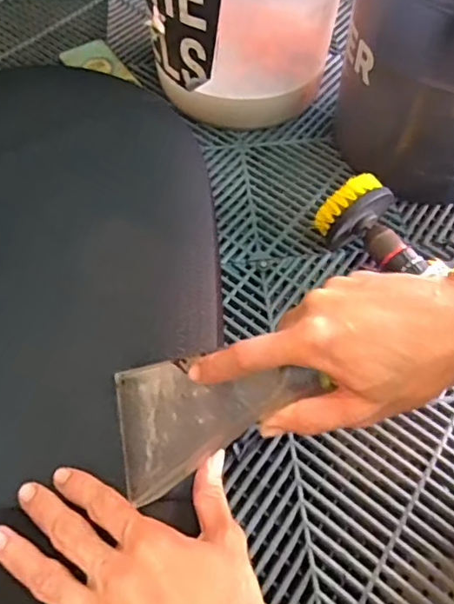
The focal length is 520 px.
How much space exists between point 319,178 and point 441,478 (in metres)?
0.394

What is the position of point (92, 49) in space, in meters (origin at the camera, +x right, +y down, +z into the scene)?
(-0.214, -0.401, 0.794)

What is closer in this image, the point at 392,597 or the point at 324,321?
the point at 324,321

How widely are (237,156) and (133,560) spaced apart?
54.2 centimetres

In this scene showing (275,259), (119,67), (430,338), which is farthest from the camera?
(119,67)

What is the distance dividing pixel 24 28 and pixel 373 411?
858mm

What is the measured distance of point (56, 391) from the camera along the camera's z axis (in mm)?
462

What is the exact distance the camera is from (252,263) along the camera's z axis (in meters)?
0.652

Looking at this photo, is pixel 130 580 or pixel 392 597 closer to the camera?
pixel 130 580

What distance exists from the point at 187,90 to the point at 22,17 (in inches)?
14.93

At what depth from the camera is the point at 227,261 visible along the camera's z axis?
656 millimetres

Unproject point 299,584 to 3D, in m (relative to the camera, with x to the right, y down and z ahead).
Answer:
(0.067, 0.248, 0.508)

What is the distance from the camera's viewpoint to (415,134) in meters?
0.597

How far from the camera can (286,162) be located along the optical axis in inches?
28.31

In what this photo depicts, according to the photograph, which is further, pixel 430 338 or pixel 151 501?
pixel 151 501

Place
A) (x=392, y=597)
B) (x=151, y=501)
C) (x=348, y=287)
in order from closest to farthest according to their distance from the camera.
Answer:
(x=348, y=287) < (x=151, y=501) < (x=392, y=597)

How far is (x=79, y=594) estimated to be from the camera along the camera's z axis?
33.1cm

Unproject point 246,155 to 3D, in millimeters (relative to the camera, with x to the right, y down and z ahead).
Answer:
(28, -212, 729)

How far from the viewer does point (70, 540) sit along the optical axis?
34.7 cm

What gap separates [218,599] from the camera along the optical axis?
31.8 centimetres

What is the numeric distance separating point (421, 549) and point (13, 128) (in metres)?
0.587

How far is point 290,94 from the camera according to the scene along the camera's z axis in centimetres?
70.3

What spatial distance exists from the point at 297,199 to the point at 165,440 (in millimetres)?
416
